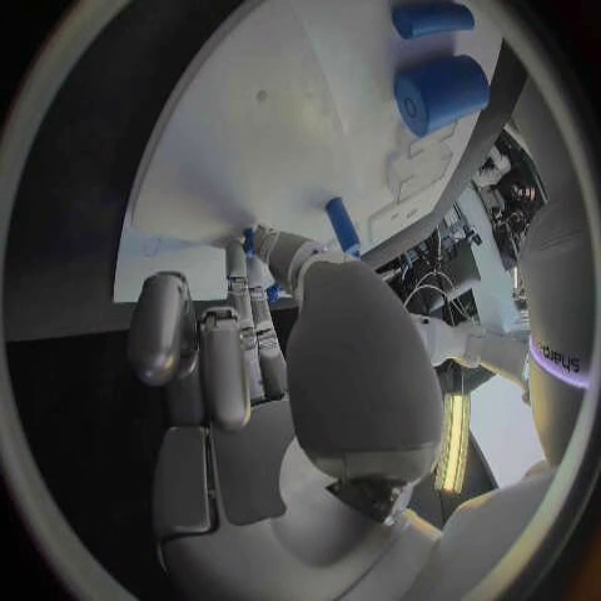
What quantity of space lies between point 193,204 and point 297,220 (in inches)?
3.34

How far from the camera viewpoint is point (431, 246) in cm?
63.2

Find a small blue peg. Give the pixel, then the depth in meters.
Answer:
[341,226], 0.124 meters

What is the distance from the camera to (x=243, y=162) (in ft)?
0.243

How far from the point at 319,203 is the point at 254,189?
0.061 meters

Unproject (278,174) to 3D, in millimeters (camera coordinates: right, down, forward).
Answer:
(-11, -61, 92)

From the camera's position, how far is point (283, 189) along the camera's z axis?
10.3 centimetres

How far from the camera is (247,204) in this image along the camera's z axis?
0.101 m

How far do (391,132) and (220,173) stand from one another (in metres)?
0.122

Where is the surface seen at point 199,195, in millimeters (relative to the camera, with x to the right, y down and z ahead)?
(-54, -46, 77)

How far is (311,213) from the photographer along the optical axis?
139 millimetres

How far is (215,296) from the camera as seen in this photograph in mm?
226

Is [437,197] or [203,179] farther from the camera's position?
[437,197]

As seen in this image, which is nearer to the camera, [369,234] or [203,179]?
[203,179]

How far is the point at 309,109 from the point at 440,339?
48.5 cm

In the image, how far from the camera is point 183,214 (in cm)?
8.2

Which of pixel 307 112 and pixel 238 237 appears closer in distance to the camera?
pixel 307 112

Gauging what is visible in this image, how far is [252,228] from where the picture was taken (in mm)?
121
